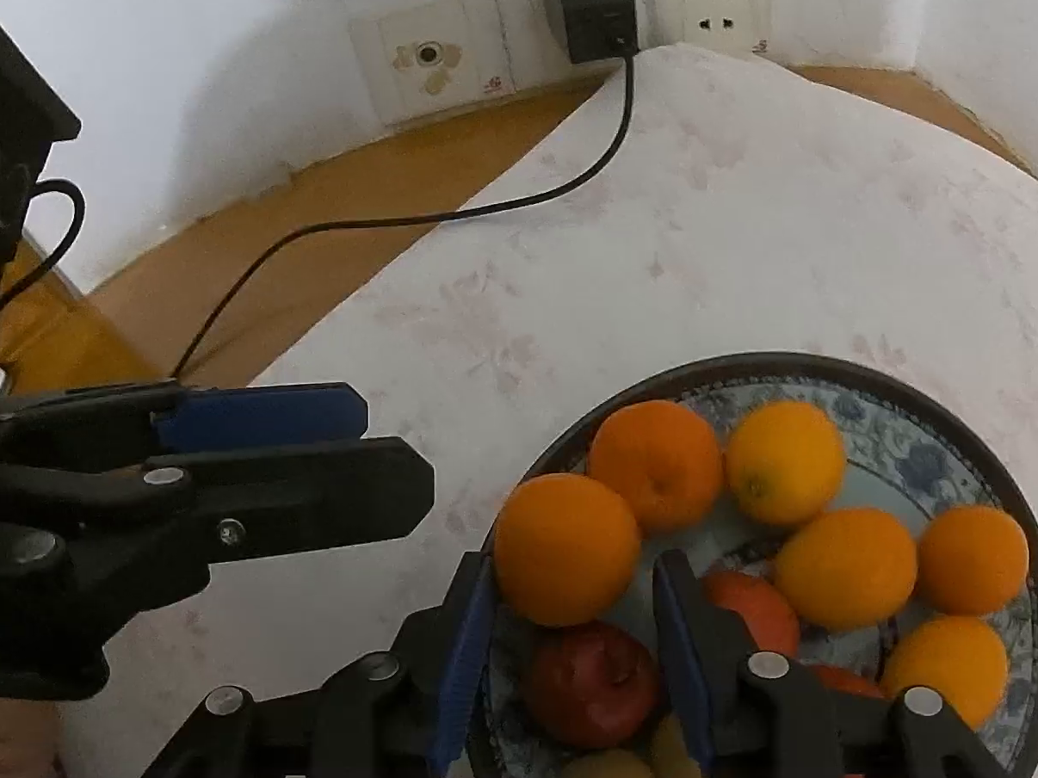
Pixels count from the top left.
**Question:** How wide do my fingers need to spread to hold the large orange at (565,534)?
**Answer:** 1.3 in

**Question:** How far into the scene is the large orange at (565,534), counting from the camera?
**Answer:** 4.5 in

**Question:** Give me the depth of the dark patterned oval plate.
**Answer:** 5.7 in

